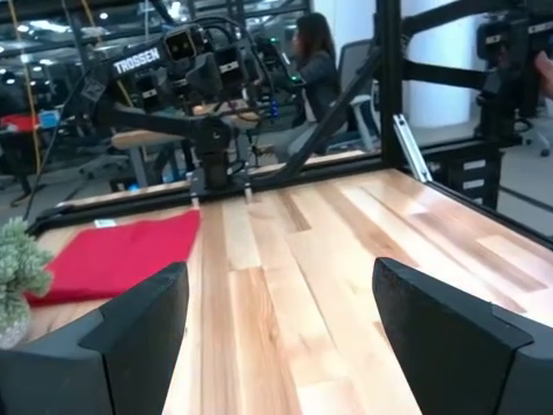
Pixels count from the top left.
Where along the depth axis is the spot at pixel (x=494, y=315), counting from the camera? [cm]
7.3 cm.
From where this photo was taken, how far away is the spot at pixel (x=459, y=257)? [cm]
45.4 cm.
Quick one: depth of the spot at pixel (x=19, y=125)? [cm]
389.5 cm.
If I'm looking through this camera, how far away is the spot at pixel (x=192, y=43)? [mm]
594 mm.
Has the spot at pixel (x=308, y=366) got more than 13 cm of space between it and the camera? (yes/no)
Yes.
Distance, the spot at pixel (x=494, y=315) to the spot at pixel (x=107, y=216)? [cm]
76.7 cm.
